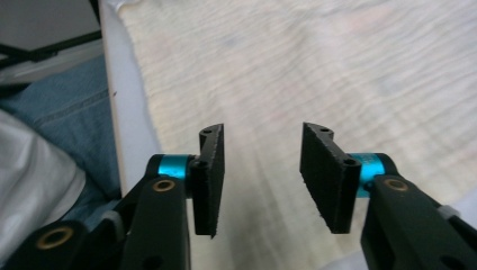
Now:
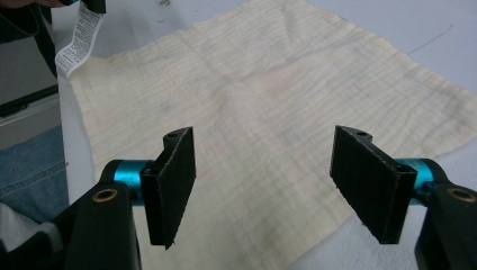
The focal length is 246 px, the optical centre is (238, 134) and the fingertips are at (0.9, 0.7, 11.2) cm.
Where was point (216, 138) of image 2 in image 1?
[293, 79]
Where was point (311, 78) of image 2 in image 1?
[413, 19]
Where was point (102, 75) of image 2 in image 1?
[154, 4]
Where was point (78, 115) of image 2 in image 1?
[126, 42]
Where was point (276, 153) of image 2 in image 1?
[371, 101]
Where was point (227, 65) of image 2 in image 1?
[303, 1]
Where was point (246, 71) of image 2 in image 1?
[328, 7]
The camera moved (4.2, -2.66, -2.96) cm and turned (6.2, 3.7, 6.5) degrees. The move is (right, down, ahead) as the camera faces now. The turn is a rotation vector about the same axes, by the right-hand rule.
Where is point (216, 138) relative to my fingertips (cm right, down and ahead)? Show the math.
Same point in image 1: (293, 79)
Lens distortion: small
Without the rotation = (293, 79) rotated by (-6.2, -3.7, -6.5) degrees = (271, 102)
Shift in x = 271 - 216 = 55 px
Pixels from centre = 271 - 238 = 33 px
Depth = (focal length * move right - pixels from centre * move ahead) / shift = (246 * 4.2 - 33 * (-2.96)) / 55 = (1033.2 - (-97.68)) / 55 = 1130.88 / 55 = 20.6 cm
Right of the camera = (x - centre x) * depth / focal length = (216 - 238) * 20.6 / 246 = -1.8 cm
Down from the camera = (y - centre y) * depth / focal length = (138 - 134) * 20.6 / 246 = 0.3 cm
Offset = (right, down, depth) - fingertips = (-1.8, 0.3, 20.6) - (0.9, 0.7, 11.2) = (-2.7, -0.4, 9.4) cm
Is that point where the fingertips would close? no
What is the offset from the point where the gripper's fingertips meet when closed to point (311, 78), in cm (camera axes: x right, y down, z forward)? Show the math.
Same point in image 1: (413, 19)
Lens distortion: small
Without the rotation = (413, 19) rotated by (-6.2, -3.7, -6.5) degrees = (372, 37)
Shift in x = 372 - 311 = 61 px
Pixels from centre = 372 - 238 = 134 px
Depth = (focal length * move right - pixels from centre * move ahead) / shift = (246 * 4.2 - 134 * (-2.96)) / 61 = (1033.2 - (-396.64)) / 61 = 1429.84 / 61 = 23.4 cm
Right of the camera = (x - centre x) * depth / focal length = (311 - 238) * 23.4 / 246 = 6.9 cm
Down from the camera = (y - centre y) * depth / focal length = (78 - 134) * 23.4 / 246 = -5.3 cm
Offset = (right, down, depth) - fingertips = (6.9, -5.3, 23.4) - (0.9, 0.7, 11.2) = (6.0, -6.0, 12.2) cm
Is that point where the fingertips would close? no
